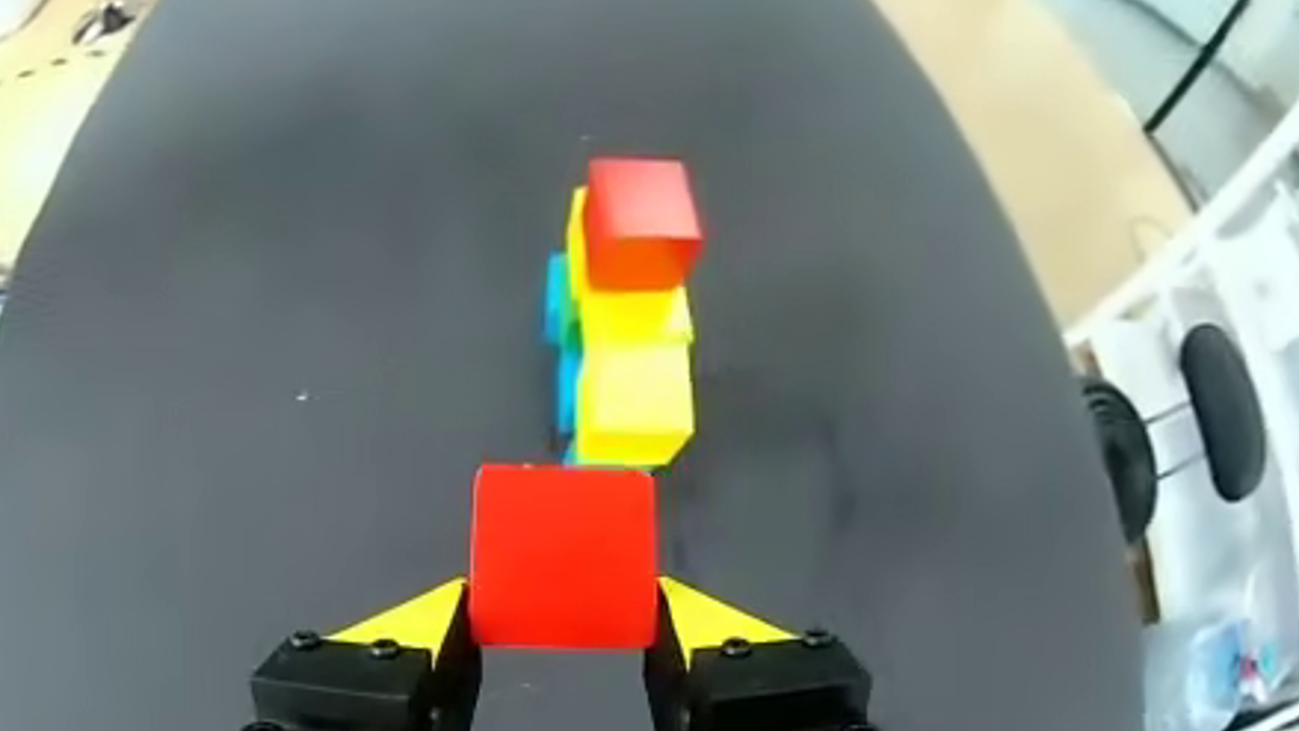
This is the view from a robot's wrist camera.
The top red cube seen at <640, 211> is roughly 31 millimeters across.
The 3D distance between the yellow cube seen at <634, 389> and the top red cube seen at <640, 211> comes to 51 millimeters.
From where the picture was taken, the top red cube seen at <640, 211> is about 175 millimeters away.
